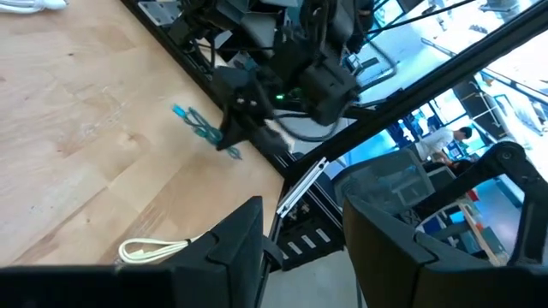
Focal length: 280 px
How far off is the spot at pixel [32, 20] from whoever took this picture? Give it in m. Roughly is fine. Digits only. 0.34
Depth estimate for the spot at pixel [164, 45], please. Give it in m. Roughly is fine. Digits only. 0.53
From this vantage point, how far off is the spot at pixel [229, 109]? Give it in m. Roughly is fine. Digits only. 0.42
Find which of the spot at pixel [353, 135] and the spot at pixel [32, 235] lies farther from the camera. spot at pixel [353, 135]
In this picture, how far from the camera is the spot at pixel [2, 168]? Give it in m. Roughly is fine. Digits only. 0.24
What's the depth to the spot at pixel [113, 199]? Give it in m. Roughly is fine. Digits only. 0.30
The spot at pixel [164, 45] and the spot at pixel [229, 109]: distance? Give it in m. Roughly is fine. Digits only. 0.23
